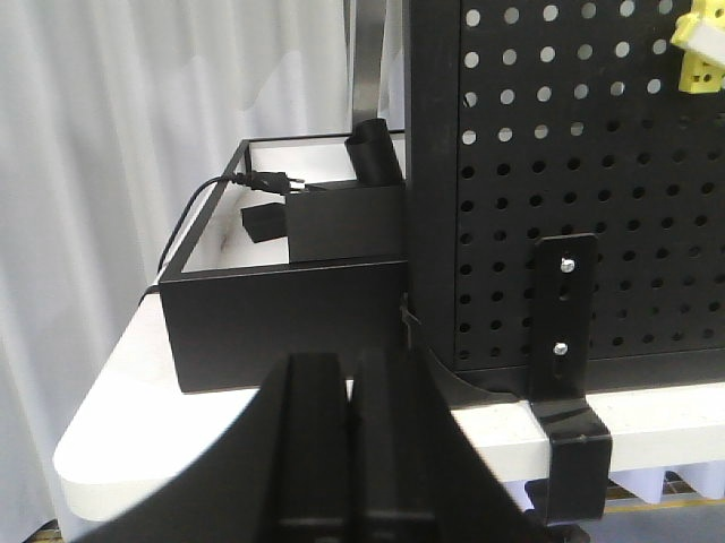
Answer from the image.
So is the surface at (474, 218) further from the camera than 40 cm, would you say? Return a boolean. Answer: false
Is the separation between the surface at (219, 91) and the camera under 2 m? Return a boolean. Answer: true
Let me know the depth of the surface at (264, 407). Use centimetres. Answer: 8.8 cm.
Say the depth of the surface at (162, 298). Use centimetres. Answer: Somewhere near 29.8 cm.
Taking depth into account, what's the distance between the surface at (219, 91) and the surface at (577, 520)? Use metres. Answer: Roughly 0.857 m.
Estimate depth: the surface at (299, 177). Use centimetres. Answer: Roughly 64.6 cm.
